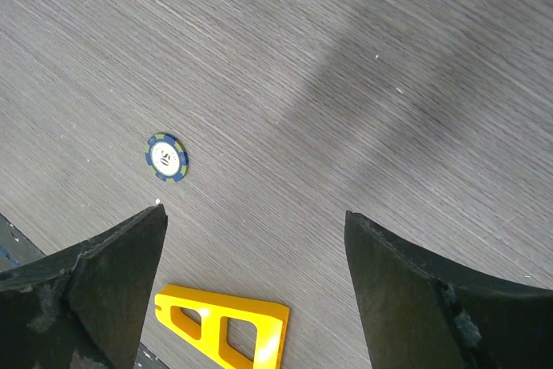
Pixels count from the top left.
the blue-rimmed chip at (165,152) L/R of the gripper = left
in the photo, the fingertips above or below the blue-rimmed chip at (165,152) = below
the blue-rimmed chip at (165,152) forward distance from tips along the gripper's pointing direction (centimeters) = 10.3
